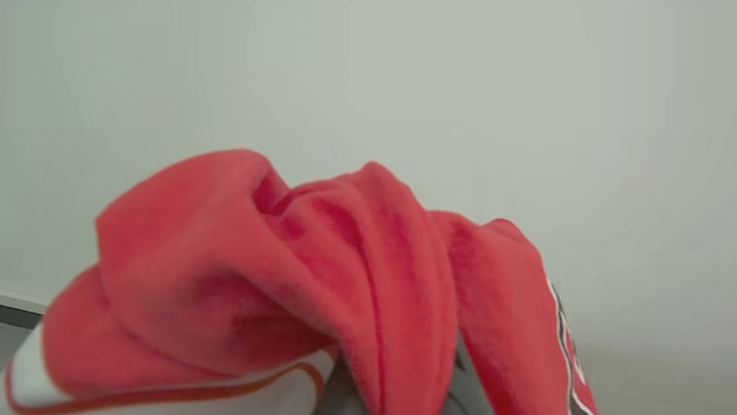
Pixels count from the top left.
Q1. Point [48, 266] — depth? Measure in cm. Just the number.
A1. 76.7

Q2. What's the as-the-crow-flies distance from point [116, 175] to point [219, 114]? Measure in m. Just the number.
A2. 0.187

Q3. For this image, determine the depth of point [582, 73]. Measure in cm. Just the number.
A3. 54.8

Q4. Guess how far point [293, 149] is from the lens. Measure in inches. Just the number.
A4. 25.1

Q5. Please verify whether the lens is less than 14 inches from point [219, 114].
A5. no

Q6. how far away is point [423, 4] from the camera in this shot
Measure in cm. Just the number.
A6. 55.1

